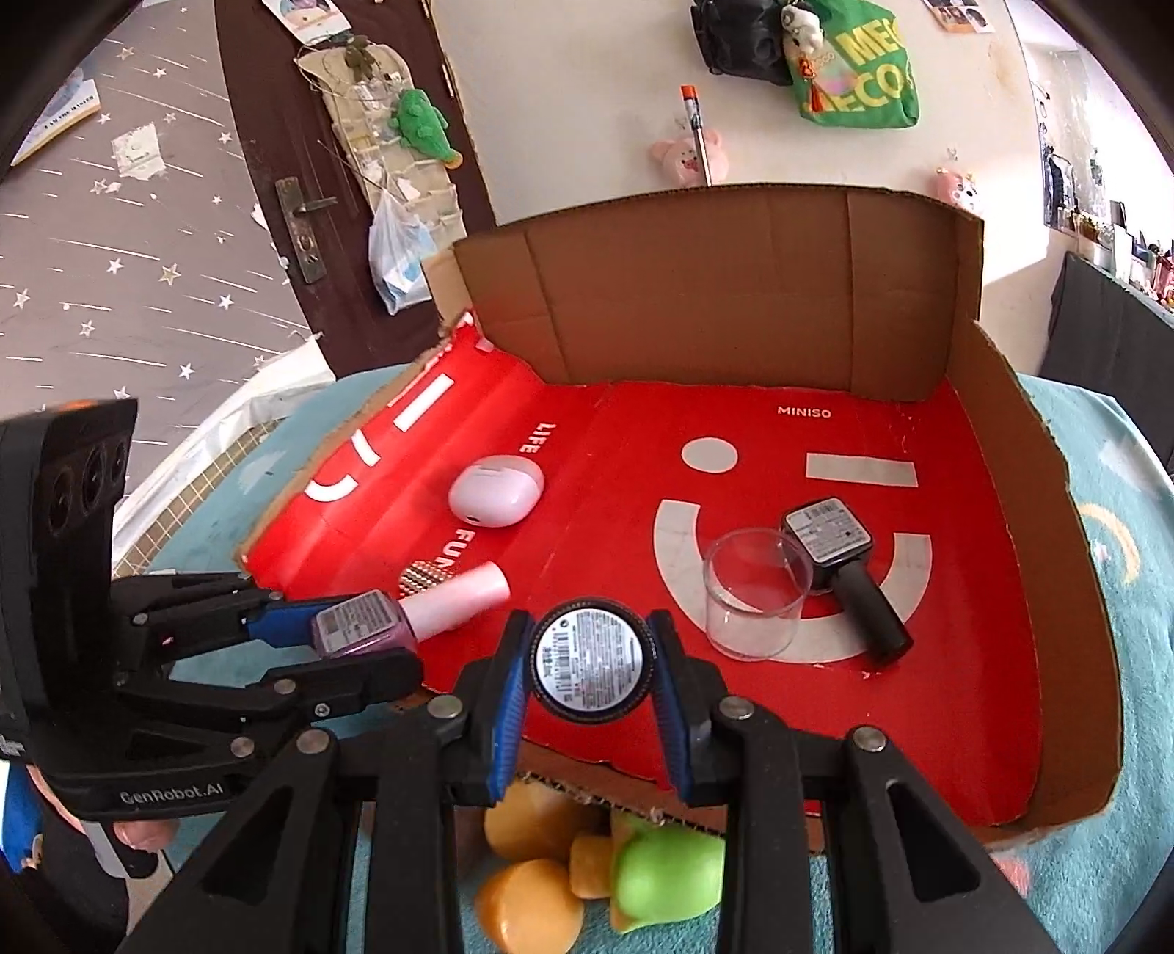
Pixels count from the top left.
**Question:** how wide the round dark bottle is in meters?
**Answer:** 0.027 metres

